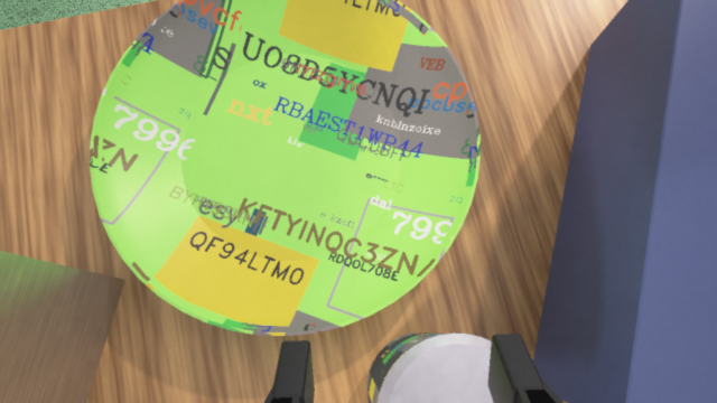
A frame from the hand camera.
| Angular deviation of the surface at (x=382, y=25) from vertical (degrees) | 56 |
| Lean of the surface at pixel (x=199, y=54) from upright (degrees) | 60 |
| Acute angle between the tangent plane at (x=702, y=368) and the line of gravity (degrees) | 90 |
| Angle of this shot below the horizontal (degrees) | 76 |
